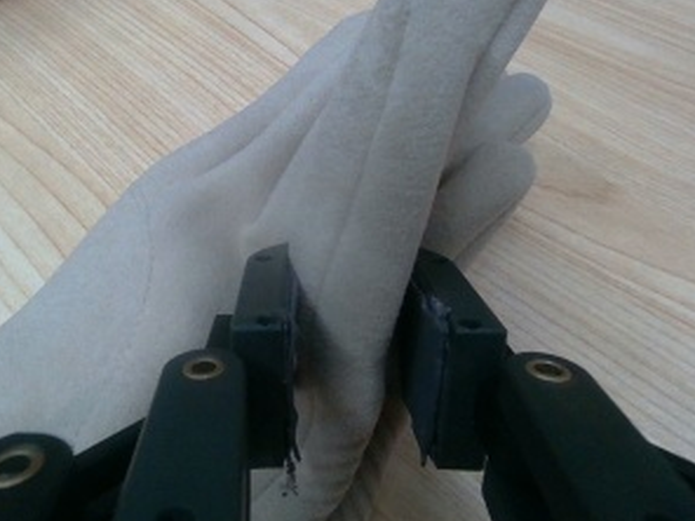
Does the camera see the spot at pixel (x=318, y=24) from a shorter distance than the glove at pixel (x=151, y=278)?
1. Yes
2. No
2
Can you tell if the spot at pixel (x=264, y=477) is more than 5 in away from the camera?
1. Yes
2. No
2
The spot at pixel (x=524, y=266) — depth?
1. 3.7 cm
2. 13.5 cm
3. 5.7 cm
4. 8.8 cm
2
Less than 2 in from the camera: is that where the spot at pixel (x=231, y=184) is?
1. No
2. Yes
1
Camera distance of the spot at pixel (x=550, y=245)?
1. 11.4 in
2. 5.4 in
2
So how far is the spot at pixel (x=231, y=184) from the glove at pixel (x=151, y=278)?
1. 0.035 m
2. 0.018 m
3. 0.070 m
1
